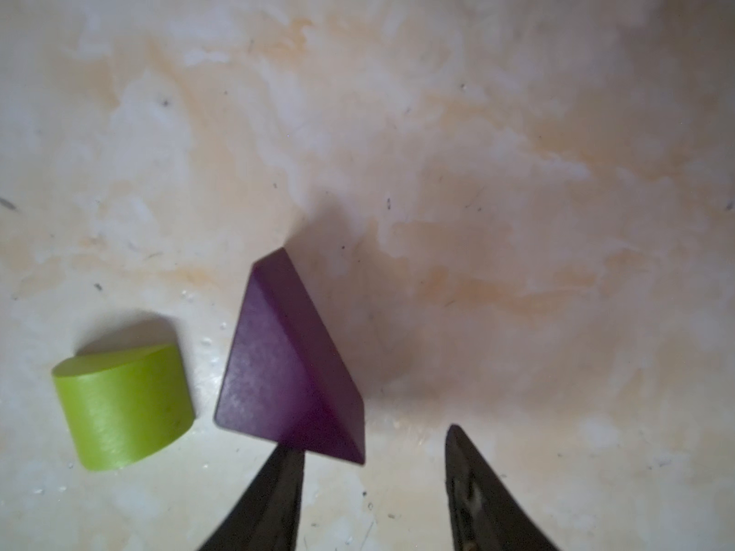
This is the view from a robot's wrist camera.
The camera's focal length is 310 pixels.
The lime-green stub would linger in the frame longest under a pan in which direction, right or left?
left

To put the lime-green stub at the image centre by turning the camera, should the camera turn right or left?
left

